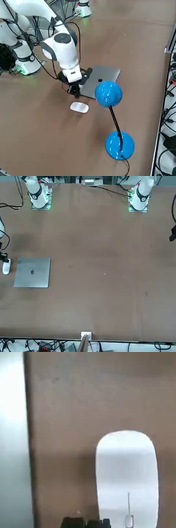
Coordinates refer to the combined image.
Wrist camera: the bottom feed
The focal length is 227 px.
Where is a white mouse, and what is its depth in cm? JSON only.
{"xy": [127, 486], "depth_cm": 21.4}
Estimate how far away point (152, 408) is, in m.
0.221
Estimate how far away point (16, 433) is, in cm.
21.3
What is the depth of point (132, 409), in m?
0.221
